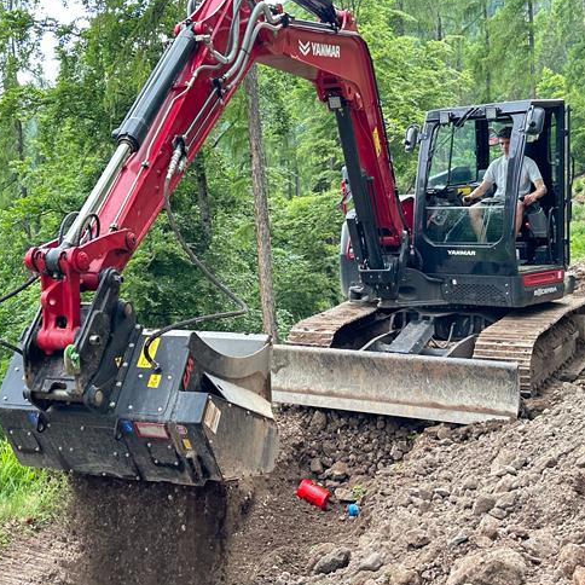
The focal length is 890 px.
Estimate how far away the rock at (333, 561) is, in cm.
513.3
